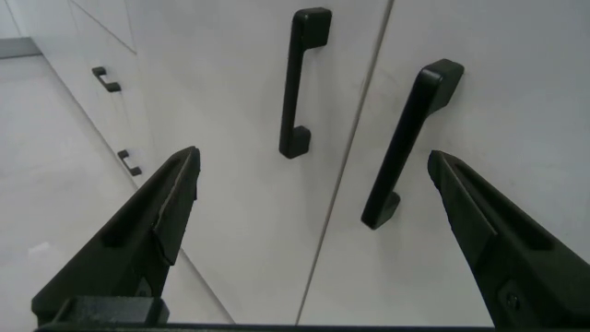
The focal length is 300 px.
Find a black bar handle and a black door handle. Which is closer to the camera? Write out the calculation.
Black bar handle: at (134, 171), depth ~ 71.6 cm
Black door handle: at (439, 75), depth ~ 12.6 cm
Depths: 12.6 < 71.6
Answer: black door handle
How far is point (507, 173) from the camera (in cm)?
13.6
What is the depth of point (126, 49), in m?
0.477
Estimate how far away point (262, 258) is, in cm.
36.6
